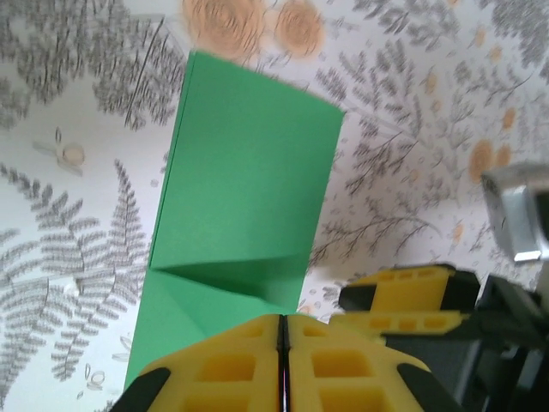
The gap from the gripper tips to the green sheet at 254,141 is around 11 cm.
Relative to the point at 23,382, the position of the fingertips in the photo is higher.
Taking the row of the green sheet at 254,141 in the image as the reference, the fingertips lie below it.
